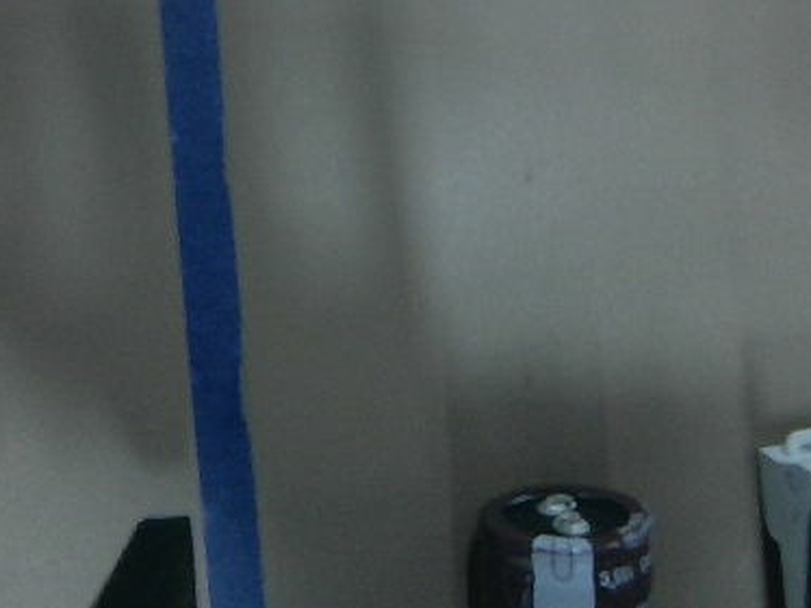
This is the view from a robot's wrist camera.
Input: Quick one: in the hand's frame, is the capacitor up or down from the tool line, and how far?
Output: down: 0.4 centimetres
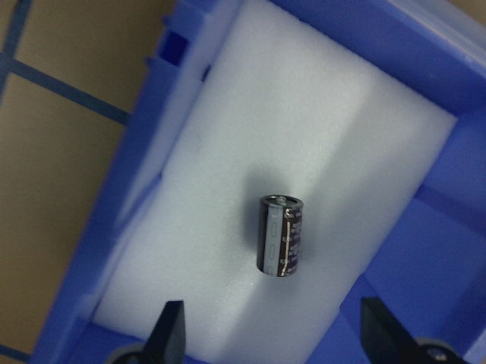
Input: Quick one: in the hand's frame, is the capacitor up or down from the tool line, and how far?
Output: up: 2.9 centimetres
